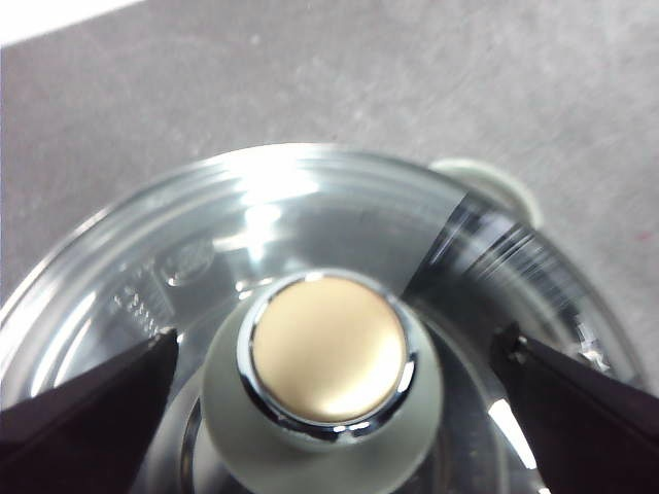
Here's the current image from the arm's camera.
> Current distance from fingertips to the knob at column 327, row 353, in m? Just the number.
0.010
